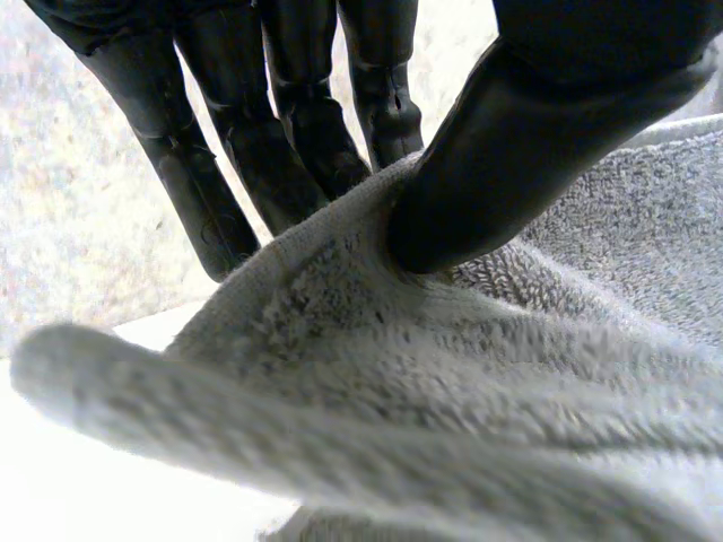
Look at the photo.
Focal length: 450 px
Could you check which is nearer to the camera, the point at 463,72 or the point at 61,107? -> The point at 61,107, I think.
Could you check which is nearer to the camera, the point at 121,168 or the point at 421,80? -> The point at 121,168, I think.
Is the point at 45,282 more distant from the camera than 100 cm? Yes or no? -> no
